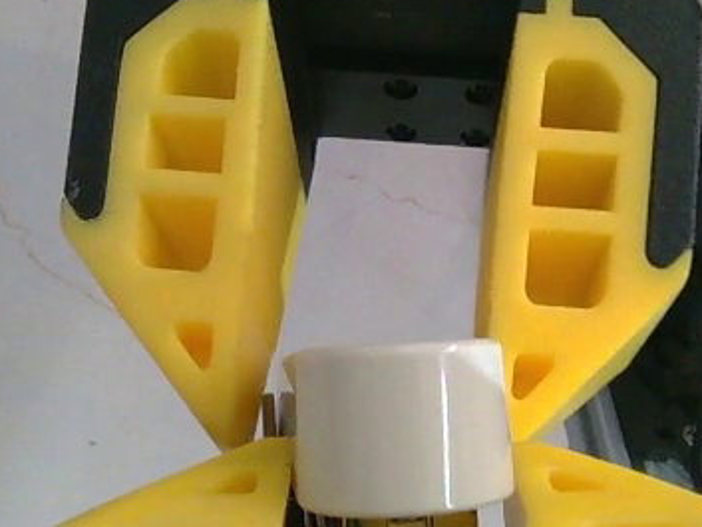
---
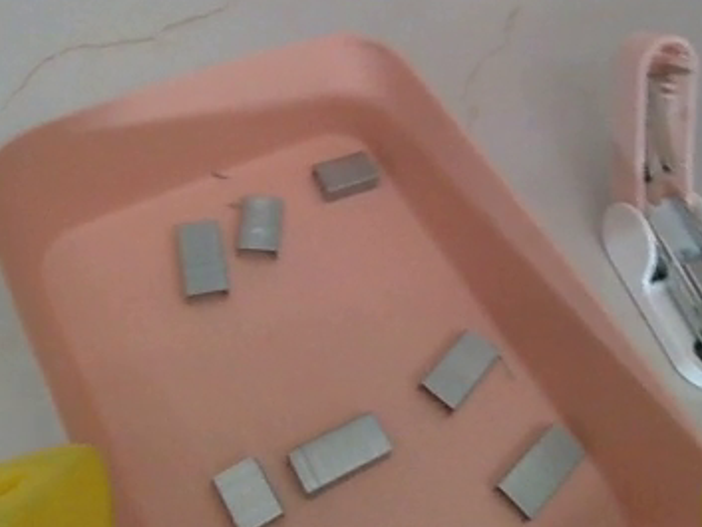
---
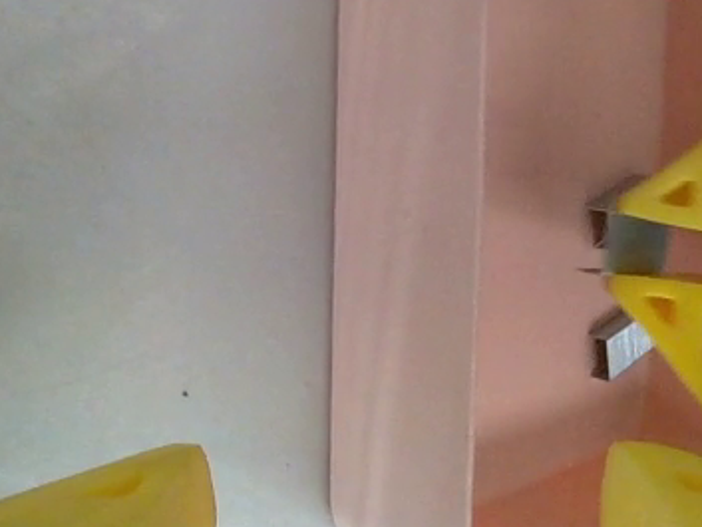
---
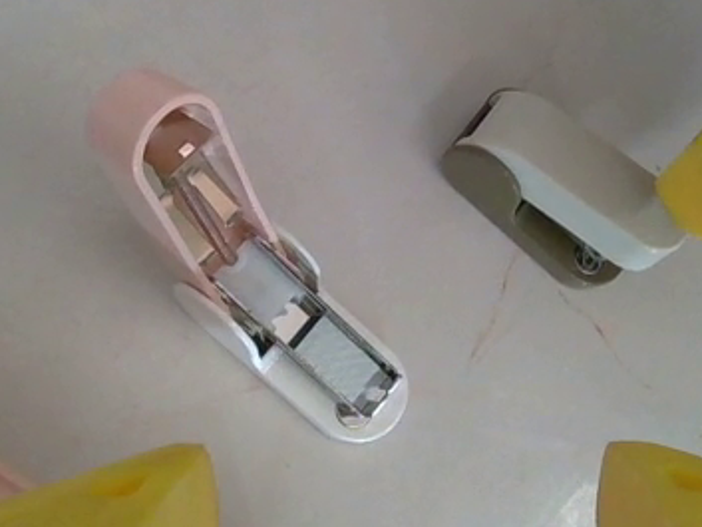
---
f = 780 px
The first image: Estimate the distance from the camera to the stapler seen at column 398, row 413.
0.075 m
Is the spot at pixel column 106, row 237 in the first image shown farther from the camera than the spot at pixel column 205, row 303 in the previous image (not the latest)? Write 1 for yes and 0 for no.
0
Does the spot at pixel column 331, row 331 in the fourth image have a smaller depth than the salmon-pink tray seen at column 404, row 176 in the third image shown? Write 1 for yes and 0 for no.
0
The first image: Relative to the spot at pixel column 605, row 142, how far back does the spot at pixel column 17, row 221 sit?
0.294 m
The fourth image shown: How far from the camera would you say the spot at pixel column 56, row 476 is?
0.191 m
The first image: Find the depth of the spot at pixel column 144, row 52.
0.112 m
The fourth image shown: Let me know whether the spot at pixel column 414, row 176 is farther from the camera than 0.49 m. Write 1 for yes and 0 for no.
0
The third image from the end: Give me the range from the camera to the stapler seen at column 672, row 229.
0.249 m
